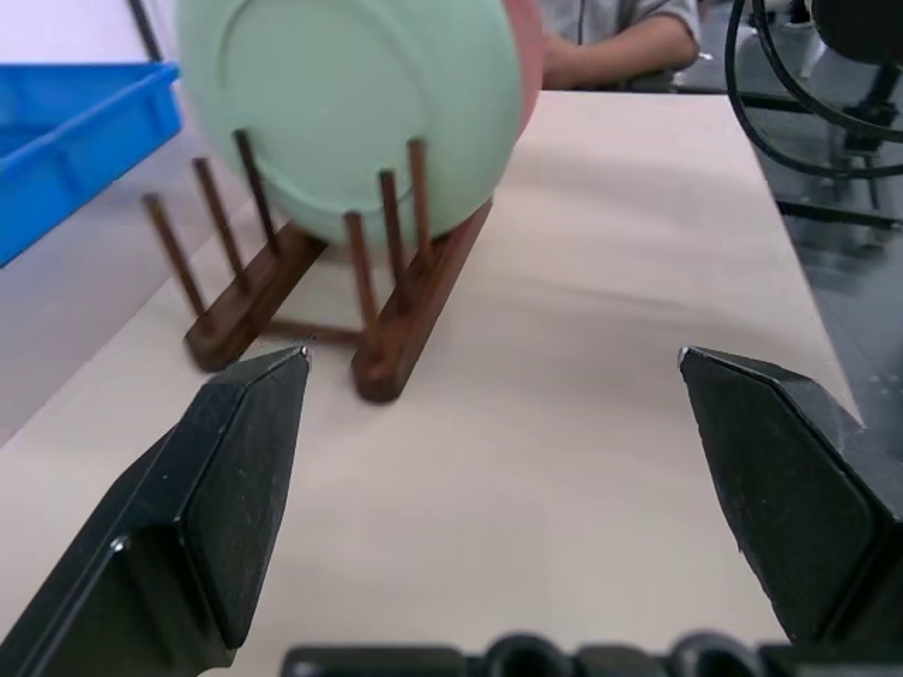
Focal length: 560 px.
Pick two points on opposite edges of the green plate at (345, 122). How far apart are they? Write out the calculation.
Real span ~ 18.0 cm
Edge pixels: (201, 122), (518, 122)
Apparent span = 518 - 201 = 317 px
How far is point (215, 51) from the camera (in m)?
0.279
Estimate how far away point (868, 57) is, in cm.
22.8
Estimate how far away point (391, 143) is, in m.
0.286
